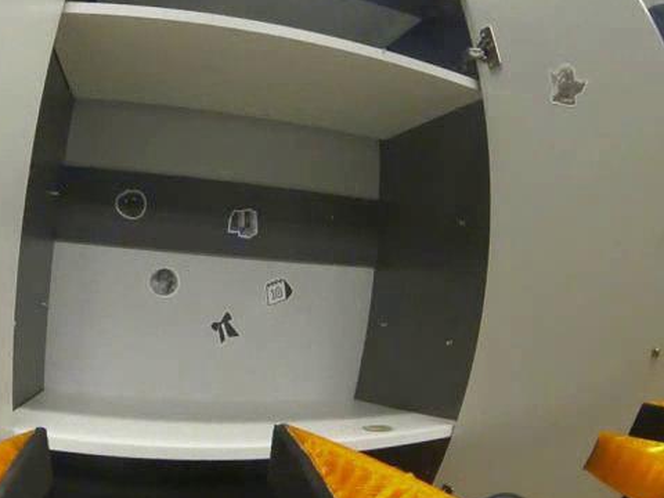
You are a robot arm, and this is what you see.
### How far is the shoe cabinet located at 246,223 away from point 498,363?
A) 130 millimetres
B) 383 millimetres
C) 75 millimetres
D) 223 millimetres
B

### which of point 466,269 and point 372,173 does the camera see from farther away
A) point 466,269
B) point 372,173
B

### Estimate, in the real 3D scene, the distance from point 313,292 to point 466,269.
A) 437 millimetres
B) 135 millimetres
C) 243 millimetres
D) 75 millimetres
C

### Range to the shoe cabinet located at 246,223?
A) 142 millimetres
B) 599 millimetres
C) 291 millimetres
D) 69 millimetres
B

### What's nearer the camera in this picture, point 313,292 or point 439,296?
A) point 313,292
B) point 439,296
B

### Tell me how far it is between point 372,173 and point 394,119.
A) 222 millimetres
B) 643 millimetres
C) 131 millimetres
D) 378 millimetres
C

